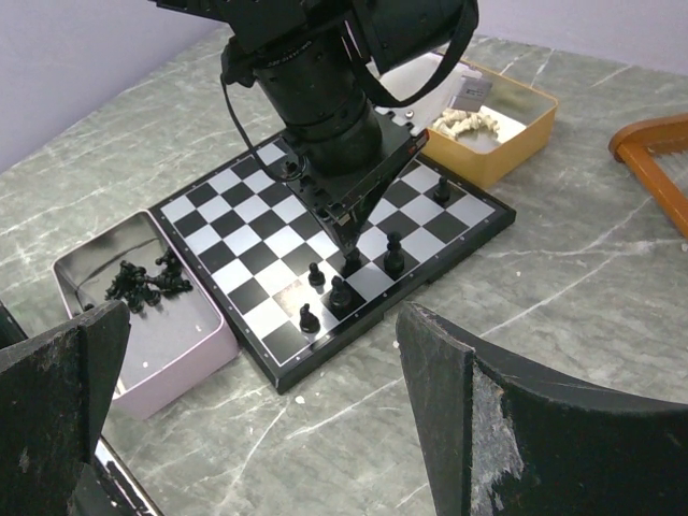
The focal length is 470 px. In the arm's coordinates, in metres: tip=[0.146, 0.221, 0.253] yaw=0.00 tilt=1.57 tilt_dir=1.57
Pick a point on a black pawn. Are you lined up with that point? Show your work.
Black pawn: at (310, 325)
Where the gripper would land if lowered vertically: (339, 497)
Gap right in the picture: about -0.013 m
Gap up in the picture: about 0.132 m
Picture right, in the arm's axes = (cos(yaw), sin(yaw)) = (cos(0.00), sin(0.00)) = (1.000, 0.000)
Picture up, in the arm's axes = (-sin(yaw), cos(yaw)) = (0.000, 1.000)
Move = gap right * picture right + gap up * picture up = -0.013 * (1.000, 0.000) + 0.132 * (0.000, 1.000) = (-0.013, 0.132) m
New position = tip + move = (0.146, 0.221) + (-0.013, 0.132) = (0.133, 0.353) m
Length of the move = sqrt((-0.013)^2 + 0.132^2) = 0.133 m
Lined up (within 0.02 m)? 0.133 >= 0.02, so no
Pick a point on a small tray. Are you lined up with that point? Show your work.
Small tray: at (199, 352)
Where the gripper would land if lowered vertically: (339, 497)
Gap right in the picture: about -0.104 m
Gap up in the picture: about 0.105 m
Picture right, in the arm's axes = (cos(yaw), sin(yaw)) = (cos(0.00), sin(0.00)) = (1.000, 0.000)
Picture up, in the arm's axes = (-sin(yaw), cos(yaw)) = (0.000, 1.000)
Move = gap right * picture right + gap up * picture up = -0.104 * (1.000, 0.000) + 0.105 * (0.000, 1.000) = (-0.104, 0.105) m
New position = tip + move = (0.146, 0.221) + (-0.104, 0.105) = (0.042, 0.326) m
Length of the move = sqrt((-0.104)^2 + 0.105^2) = 0.148 m
Lined up (within 0.02 m)? 0.148 >= 0.02, so no
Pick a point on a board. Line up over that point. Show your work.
Board: at (243, 231)
Where the gripper would land if lowered vertically: (339, 497)
Gap right in the picture: about -0.080 m
Gap up in the picture: about 0.256 m
Picture right, in the arm's axes = (cos(yaw), sin(yaw)) = (cos(0.00), sin(0.00)) = (1.000, 0.000)
Picture up, in the arm's axes = (-sin(yaw), cos(yaw)) = (0.000, 1.000)
Move = gap right * picture right + gap up * picture up = -0.080 * (1.000, 0.000) + 0.256 * (0.000, 1.000) = (-0.080, 0.256) m
New position = tip + move = (0.146, 0.221) + (-0.080, 0.256) = (0.066, 0.477) m
Length of the move = sqrt((-0.080)^2 + 0.256^2) = 0.268 m
Lined up already (within 0.02 m)? 0.268 >= 0.02, so no
